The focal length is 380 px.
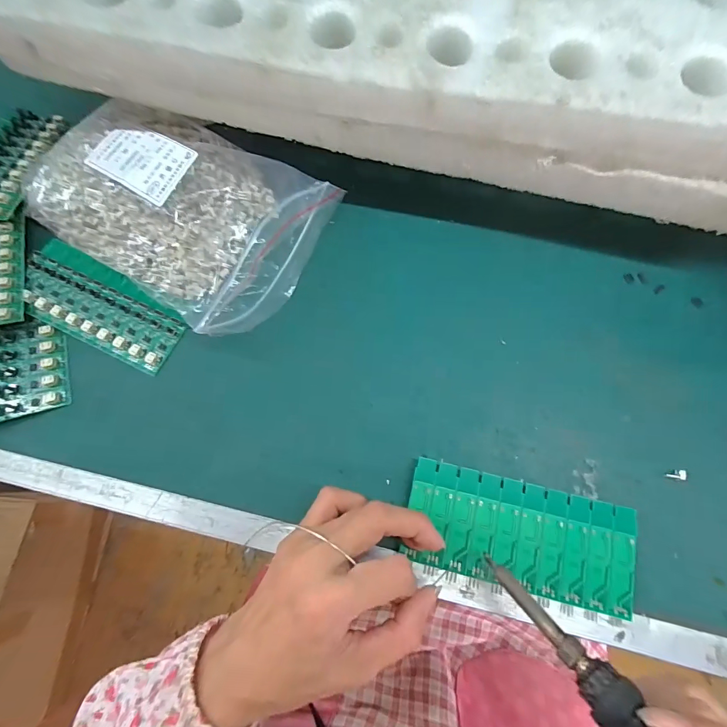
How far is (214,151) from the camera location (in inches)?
12.53

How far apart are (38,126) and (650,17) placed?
1.608ft

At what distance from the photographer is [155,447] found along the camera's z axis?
27.0 centimetres

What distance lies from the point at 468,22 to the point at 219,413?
11.63 inches

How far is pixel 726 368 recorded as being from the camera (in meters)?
0.277

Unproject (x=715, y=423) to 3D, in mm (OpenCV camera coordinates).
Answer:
(246, 42, 263)

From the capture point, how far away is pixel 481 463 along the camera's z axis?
257 mm

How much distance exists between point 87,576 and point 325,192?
107.6cm

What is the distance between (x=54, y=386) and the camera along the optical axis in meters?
0.280

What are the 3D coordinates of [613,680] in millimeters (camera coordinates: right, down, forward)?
(108, 137, 163)

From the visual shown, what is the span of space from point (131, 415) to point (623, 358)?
0.367 meters

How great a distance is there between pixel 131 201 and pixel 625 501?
41.8 cm

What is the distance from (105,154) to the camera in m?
0.294

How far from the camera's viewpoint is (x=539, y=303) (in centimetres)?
29.2

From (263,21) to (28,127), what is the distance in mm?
286

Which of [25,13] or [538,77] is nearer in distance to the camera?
[538,77]

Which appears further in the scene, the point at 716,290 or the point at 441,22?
the point at 716,290

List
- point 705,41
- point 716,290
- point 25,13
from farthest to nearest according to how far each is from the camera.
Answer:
point 716,290, point 25,13, point 705,41

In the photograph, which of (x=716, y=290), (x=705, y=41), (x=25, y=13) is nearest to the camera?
(x=705, y=41)

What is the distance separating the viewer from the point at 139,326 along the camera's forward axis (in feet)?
0.965

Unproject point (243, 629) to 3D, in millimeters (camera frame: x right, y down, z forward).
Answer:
(-65, 143, 203)

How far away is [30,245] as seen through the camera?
31.3 centimetres

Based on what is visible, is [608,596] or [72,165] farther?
[72,165]
